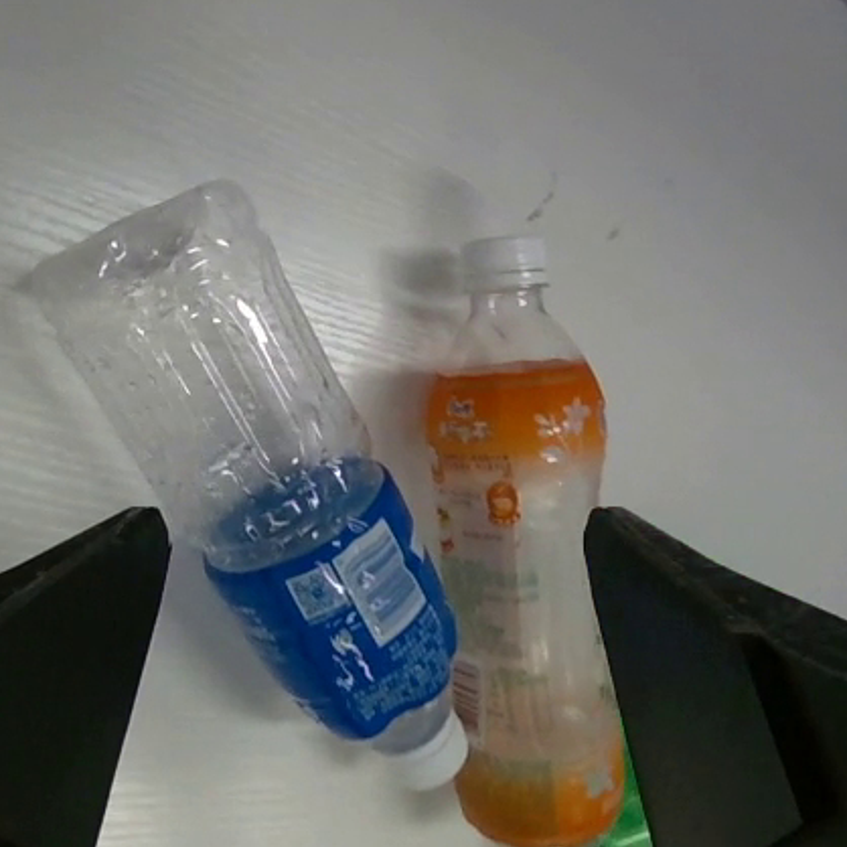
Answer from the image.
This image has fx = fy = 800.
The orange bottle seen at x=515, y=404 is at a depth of 25.5 cm.
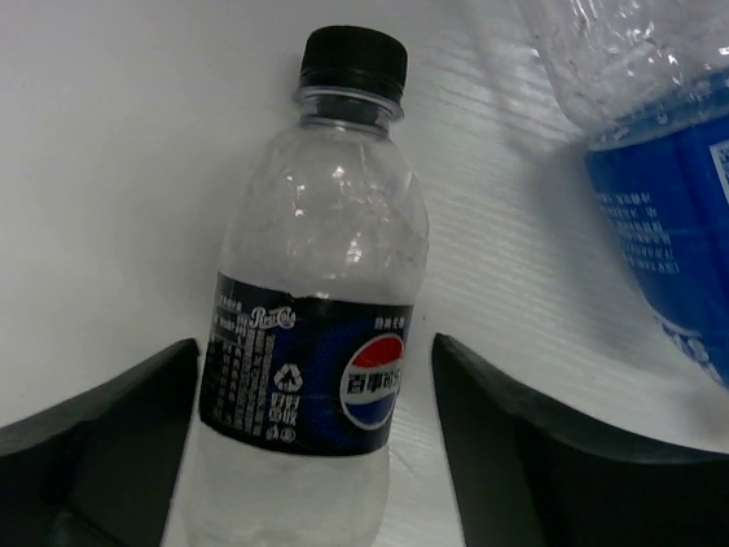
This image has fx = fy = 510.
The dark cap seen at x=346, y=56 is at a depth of 13.2 cm.
